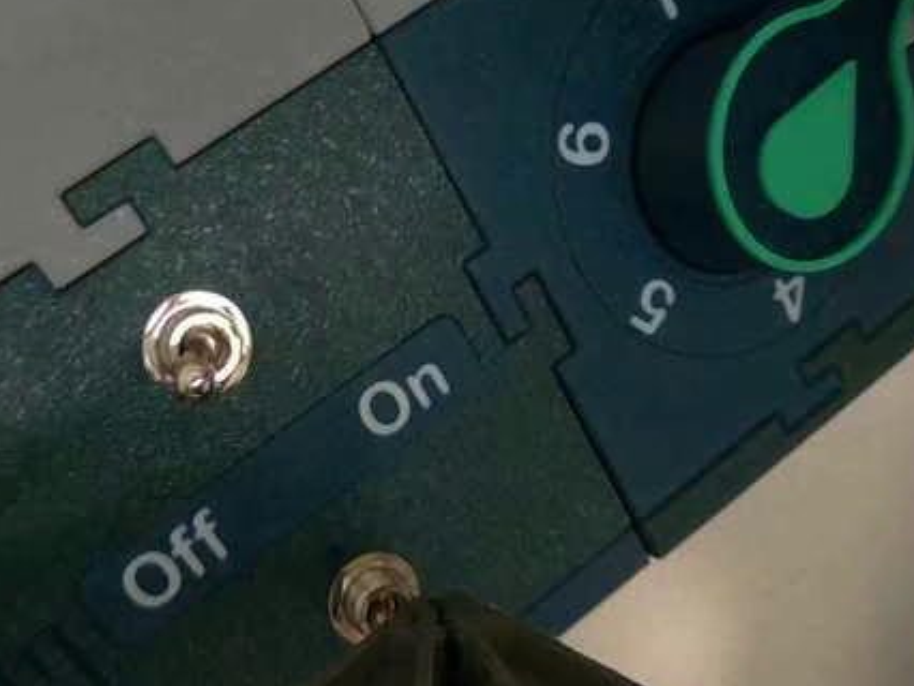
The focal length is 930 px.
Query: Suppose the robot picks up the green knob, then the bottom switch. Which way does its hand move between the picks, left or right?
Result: left
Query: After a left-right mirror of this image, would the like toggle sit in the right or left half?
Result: right
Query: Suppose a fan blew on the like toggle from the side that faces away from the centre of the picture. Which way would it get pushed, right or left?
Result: right
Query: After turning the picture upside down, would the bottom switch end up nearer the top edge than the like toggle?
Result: yes
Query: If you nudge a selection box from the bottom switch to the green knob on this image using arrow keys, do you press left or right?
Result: right
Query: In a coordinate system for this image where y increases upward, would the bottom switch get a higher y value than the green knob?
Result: no
